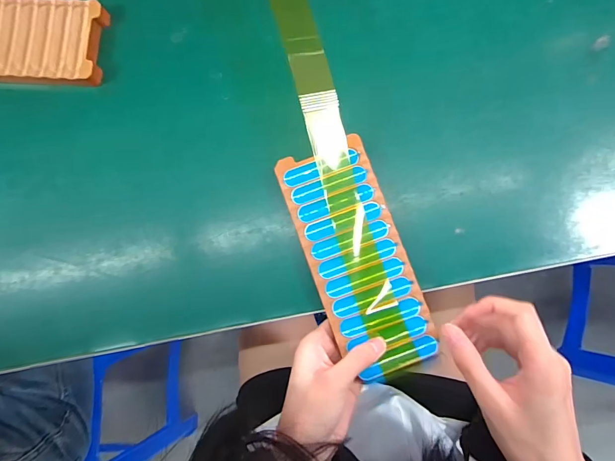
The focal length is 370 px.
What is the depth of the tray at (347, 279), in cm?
28.6
